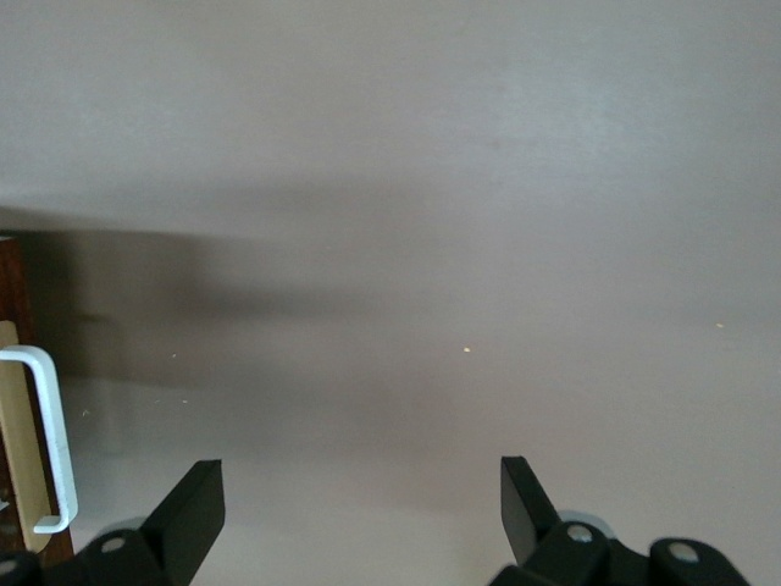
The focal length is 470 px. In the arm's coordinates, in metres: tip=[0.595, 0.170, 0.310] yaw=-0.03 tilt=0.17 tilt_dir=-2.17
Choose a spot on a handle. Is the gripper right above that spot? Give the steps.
Handle: pixel (49, 446)
Where the gripper would land: (409, 273)
Error right in the picture ~ -0.282 m
Error up in the picture ~ -0.111 m
Picture right, in the arm's axes = (cos(yaw), sin(yaw)) = (cos(-0.03), sin(-0.03)) = (1.000, -0.030)
Picture up, in the arm's axes = (-sin(yaw), cos(yaw)) = (0.030, 1.000)
Move = error right * picture right + error up * picture up = -0.282 * (1.000, -0.030) + (-0.111) * (0.030, 1.000) = (-0.285, -0.103) m
New position = tip + move = (0.595, 0.170) + (-0.285, -0.103) = (0.310, 0.067) m
Length of the move = sqrt((-0.285)**2 + (-0.103)**2) = 0.303 m
Lined up (within 0.02 m)? 0.303 >= 0.02, so no
